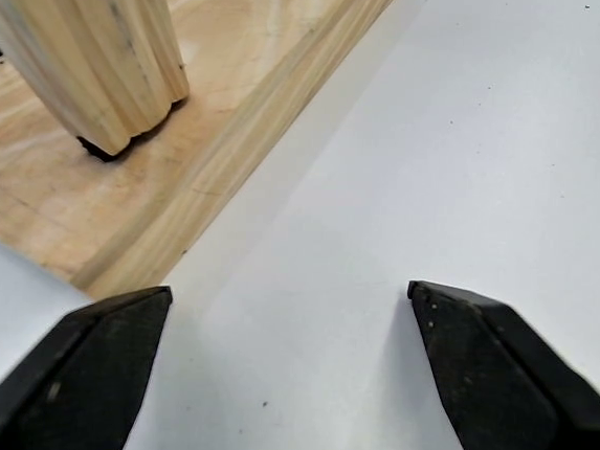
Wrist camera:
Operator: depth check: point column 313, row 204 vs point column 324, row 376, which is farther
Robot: Point column 313, row 204.
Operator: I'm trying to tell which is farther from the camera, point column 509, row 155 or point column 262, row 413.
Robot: Point column 509, row 155.
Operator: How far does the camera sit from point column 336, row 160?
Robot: 14.0 centimeters.
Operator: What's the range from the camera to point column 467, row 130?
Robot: 14.6 centimeters.
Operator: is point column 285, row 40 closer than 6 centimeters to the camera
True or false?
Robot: False.
